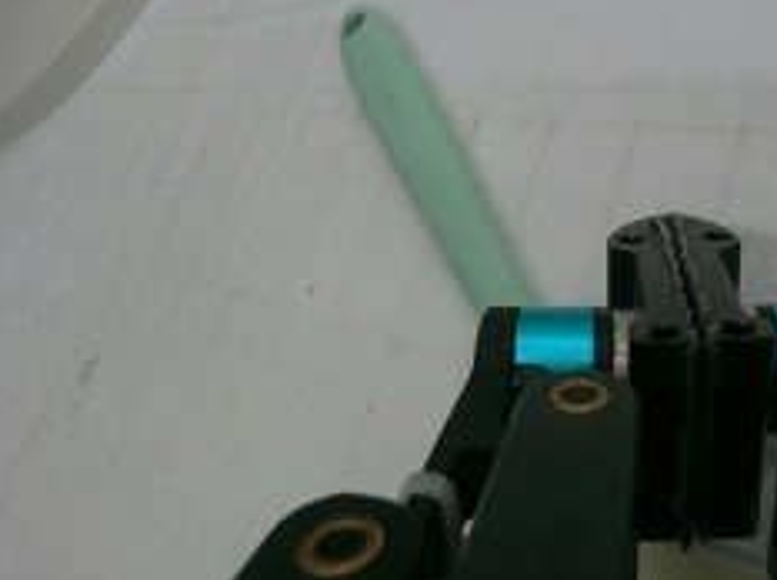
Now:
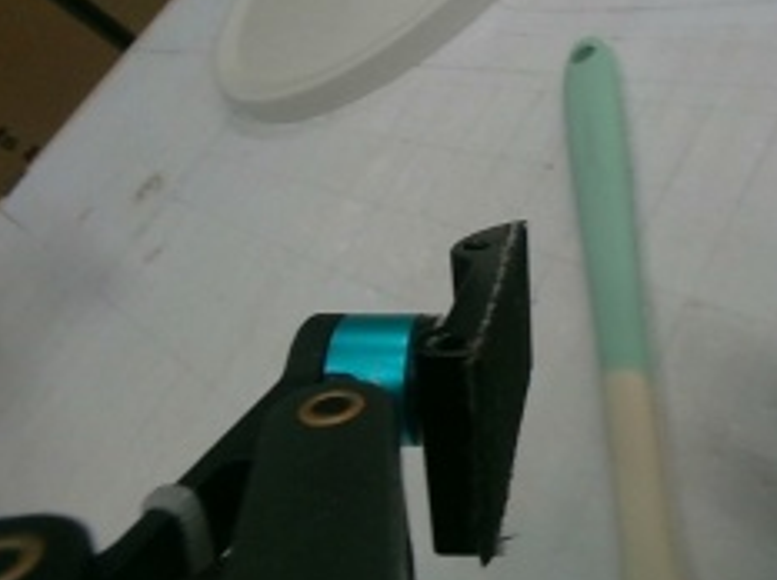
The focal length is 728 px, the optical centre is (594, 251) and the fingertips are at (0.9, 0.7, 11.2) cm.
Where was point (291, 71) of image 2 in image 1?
out of view
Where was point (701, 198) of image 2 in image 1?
[248, 199]
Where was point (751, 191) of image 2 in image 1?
[279, 188]
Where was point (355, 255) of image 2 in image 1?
[20, 284]
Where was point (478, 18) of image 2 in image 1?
[124, 35]
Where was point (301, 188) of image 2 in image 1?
out of view
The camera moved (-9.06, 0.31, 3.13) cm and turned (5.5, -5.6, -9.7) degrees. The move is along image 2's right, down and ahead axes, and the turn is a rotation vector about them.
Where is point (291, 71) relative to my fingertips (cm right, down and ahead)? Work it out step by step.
Match in image 1: out of view, so can't triangulate
Depth ≈ 28.4 cm
Right of the camera = (x − centre x) × depth ÷ focal length = (291 − 594) × 28.4 ÷ 728 = -11.8 cm
Down from the camera = (y − centre y) × depth ÷ focal length = (71 − 251) × 28.4 ÷ 728 = -7.0 cm
From the fingertips = (right, down, depth) − fingertips = (-11.8, -7.0, 28.4) − (0.9, 0.7, 11.2) = (-12.7, -7.7, 17.2) cm
Between the fingers? no
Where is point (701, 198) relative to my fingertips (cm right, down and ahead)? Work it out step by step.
Match in image 1: (248, 199)
Lens distortion: small
Without the rotation = (248, 199) rotated by (-5.5, 5.6, 9.7) degrees = (340, 220)
Shift in x = 340 − 701 = -361 px
Pixels from centre = 340 − 594 = -254 px
Depth = (focal length × move right − pixels from centre × move ahead) ÷ shift = (728 × (-9.06) − (-254) × 3.13) ÷ (-361) = (-6595.68 − (-795.02)) ÷ (-361) = -5800.66 ÷ (-361) = 16.1 cm
Right of the camera = (x − centre x) × depth ÷ focal length = (701 − 594) × 16.1 ÷ 728 = 2.4 cm
Down from the camera = (y − centre y) × depth ÷ focal length = (198 − 251) × 16.1 ÷ 728 = -1.2 cm
From the fingertips = (right, down, depth) − fingertips = (2.4, -1.2, 16.1) − (0.9, 0.7, 11.2) = (1.5, -1.9, 4.9) cm
Between the fingers? no
